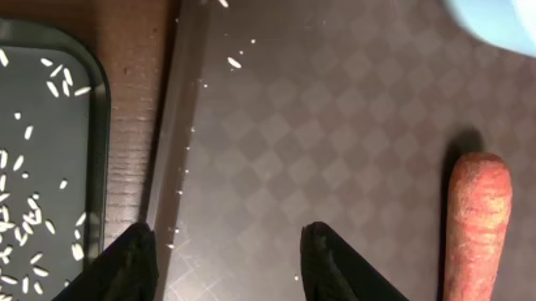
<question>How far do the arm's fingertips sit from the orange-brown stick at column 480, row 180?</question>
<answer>16.5 centimetres</answer>
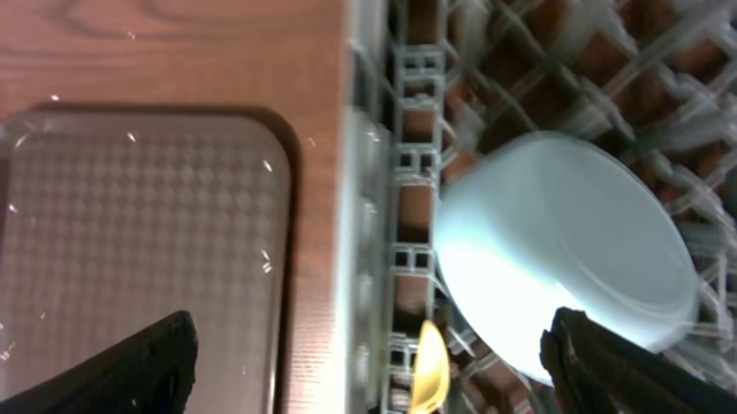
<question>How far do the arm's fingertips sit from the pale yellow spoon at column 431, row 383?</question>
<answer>15.9 centimetres</answer>
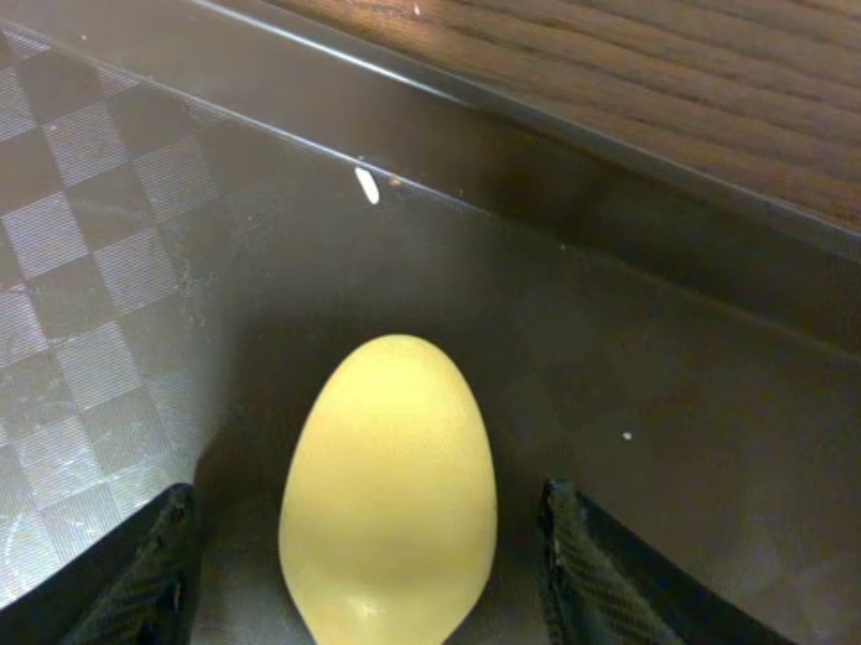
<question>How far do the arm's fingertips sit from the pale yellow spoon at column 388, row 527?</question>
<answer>1.1 centimetres</answer>
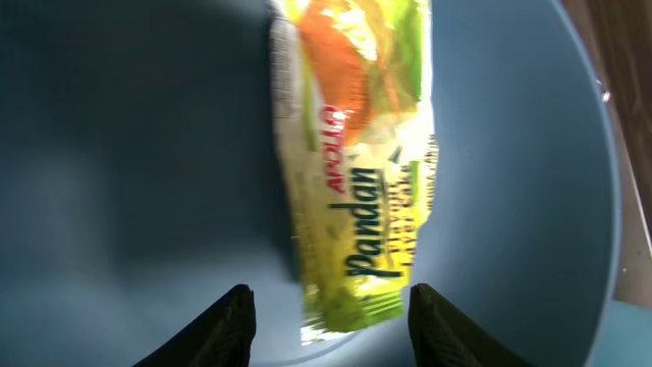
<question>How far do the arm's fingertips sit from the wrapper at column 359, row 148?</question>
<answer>5.4 centimetres</answer>
